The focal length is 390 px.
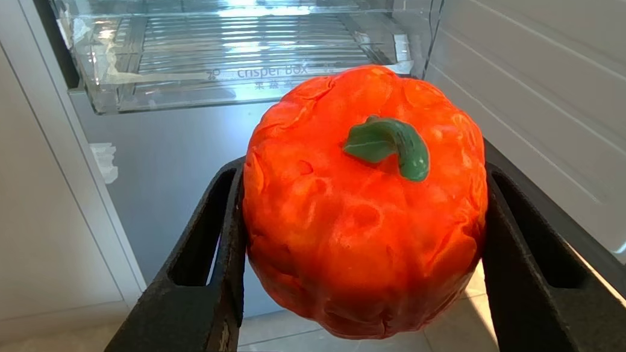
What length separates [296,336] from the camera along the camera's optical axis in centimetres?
117.0

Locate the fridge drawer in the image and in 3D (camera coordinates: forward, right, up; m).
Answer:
(243, 41), at (0.537, -0.094, 0.183)

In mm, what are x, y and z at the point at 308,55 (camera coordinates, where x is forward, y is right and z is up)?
(574, -6, 178)

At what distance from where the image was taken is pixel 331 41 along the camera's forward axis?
58.0cm

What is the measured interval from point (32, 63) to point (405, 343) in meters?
1.123

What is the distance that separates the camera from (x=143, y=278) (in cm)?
106.4

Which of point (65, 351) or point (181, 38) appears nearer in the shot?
point (181, 38)

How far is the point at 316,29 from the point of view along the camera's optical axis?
567 mm

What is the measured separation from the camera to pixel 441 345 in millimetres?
1131

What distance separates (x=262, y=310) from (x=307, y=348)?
0.179 meters

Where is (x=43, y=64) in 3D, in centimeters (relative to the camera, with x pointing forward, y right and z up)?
(70.1, -47.3, 19.6)

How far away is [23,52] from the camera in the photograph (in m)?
0.680

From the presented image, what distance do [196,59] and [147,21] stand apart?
0.072m

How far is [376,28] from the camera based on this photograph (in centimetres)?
58.9

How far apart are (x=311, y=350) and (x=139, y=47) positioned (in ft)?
3.116

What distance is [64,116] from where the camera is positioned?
767mm
